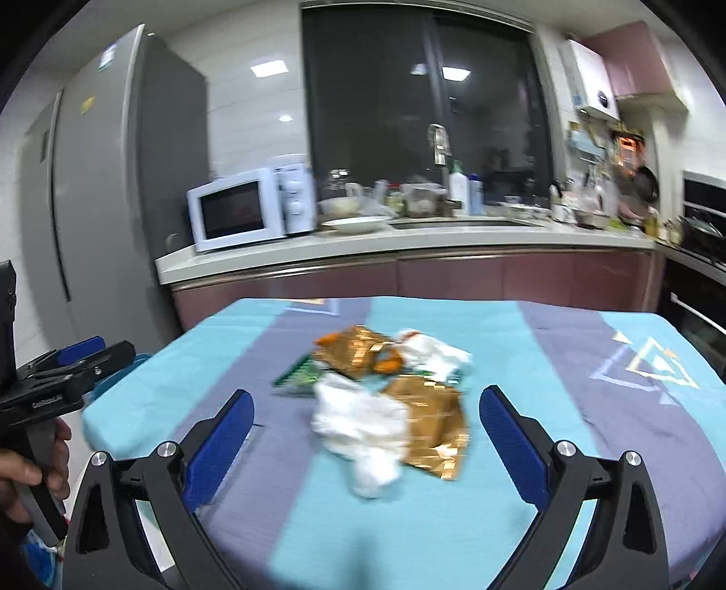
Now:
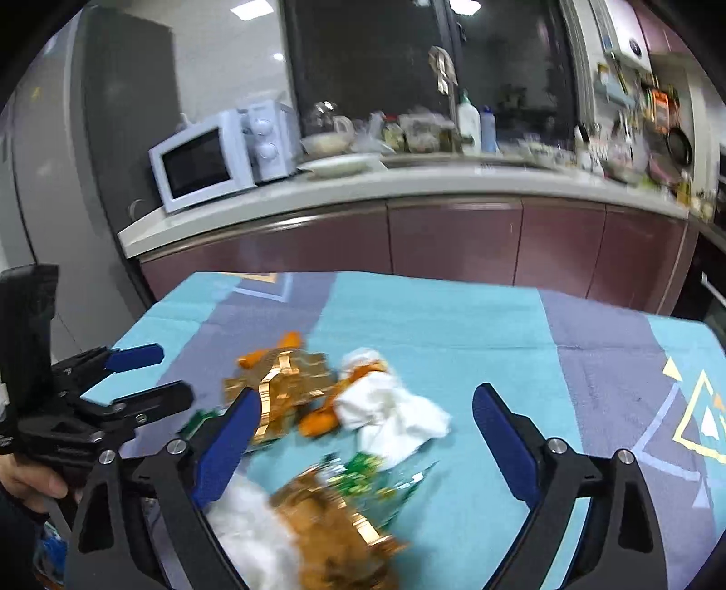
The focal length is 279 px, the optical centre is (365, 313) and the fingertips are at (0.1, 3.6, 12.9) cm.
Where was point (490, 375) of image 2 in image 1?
[483, 344]
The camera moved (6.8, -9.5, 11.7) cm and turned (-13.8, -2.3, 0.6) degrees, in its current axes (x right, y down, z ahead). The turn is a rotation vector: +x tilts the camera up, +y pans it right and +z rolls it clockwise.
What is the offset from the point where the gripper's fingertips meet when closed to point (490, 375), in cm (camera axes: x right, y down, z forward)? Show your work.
In image 1: (483, 344)
Lens distortion: small
Corrected for the turn = (483, 344) rotated by (13.8, 2.3, -0.6) degrees = (497, 275)
Parallax in y = 275 - 375 = -100 px
Pixels from centre = 275 - 313 = -38 px
Depth = (focal length * move down - pixels from centre * move ahead) / parallax = (279 * (-9.5) - (-38) * 11.7) / (-100) = (-2650.5 - (-444.6)) / (-100) = -2205.9 / (-100) = 22.1 cm
Right of the camera ~ 10.8 cm
Down from the camera ~ 5.3 cm
From the fingertips = (right, down, depth) - fingertips = (10.8, 5.3, 22.1) - (0.1, 3.6, 12.9) = (10.7, 1.7, 9.2) cm
Between the fingers? no
